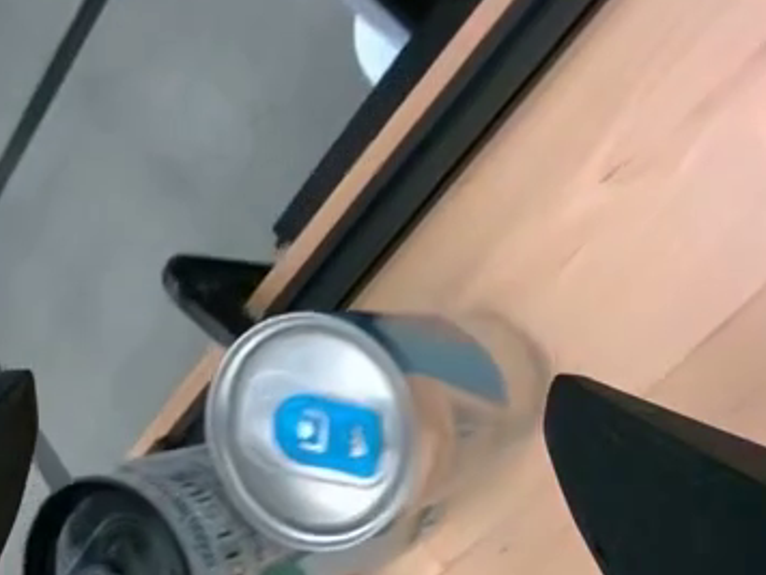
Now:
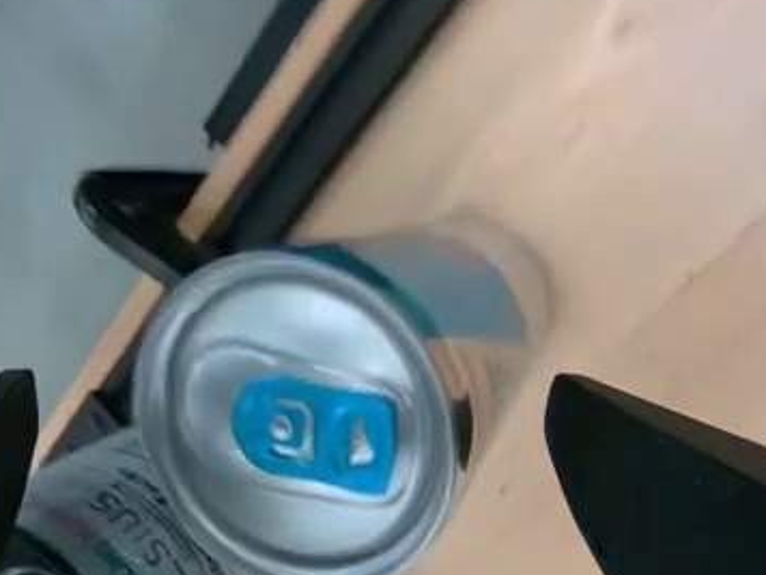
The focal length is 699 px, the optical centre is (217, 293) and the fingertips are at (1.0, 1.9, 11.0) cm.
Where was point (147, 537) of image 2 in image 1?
[207, 501]
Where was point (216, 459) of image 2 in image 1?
[258, 455]
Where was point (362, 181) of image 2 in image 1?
[397, 280]
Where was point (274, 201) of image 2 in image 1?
[324, 291]
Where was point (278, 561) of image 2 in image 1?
[296, 530]
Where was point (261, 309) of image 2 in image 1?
[298, 350]
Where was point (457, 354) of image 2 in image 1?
[425, 386]
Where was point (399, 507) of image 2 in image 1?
[382, 487]
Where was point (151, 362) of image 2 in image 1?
[220, 383]
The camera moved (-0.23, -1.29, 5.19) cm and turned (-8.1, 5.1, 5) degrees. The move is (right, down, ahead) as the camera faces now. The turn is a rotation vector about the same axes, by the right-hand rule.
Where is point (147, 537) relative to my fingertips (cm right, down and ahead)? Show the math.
In image 1: (207, 501)
Lens distortion: small
Without the rotation = (207, 501) rotated by (8.1, -5.1, -5) degrees = (159, 401)
Disparity in y = 401 - 537 = -136 px
Pixels from centre = 401 - 293 = 108 px
Depth = (focal length · move down - pixels from centre · move ahead) / disparity = (699 · (-1.29) - 108 · 5.19) / (-136) = (-901.71 - 560.52) / (-136) = -1462.23 / (-136) = 10.8 cm
Right of the camera = (x - centre x) · depth / focal length = (147 - 217) · 10.8 / 699 = -1.1 cm
Down from the camera = (y - centre y) · depth / focal length = (537 - 293) · 10.8 / 699 = 3.8 cm
Offset = (right, down, depth) - fingertips = (-1.1, 3.8, 10.8) - (1.0, 1.9, 11.0) = (-2.1, 1.9, -0.2) cm
Would the fingertips close on that exact spot? maybe
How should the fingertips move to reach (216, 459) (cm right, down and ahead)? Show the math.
In image 1: (258, 455)
Lens distortion: small
Without the rotation = (258, 455) rotated by (8.1, -5.1, -5) degrees = (205, 352)
Disparity in y = 352 - 459 = -107 px
Pixels from centre = 352 - 293 = 59 px
Depth = (focal length · move down - pixels from centre · move ahead) / disparity = (699 · (-1.29) - 59 · 5.19) / (-107) = (-901.71 - 306.21) / (-107) = -1207.92 / (-107) = 11.3 cm
Right of the camera = (x - centre x) · depth / focal length = (216 - 217) · 11.3 / 699 = 0.0 cm
Down from the camera = (y - centre y) · depth / focal length = (459 - 293) · 11.3 / 699 = 2.7 cm
Offset = (right, down, depth) - fingertips = (0.0, 2.7, 11.3) - (1.0, 1.9, 11.0) = (-1.0, 0.8, 0.3) cm
Would the fingertips close on that exact spot? yes
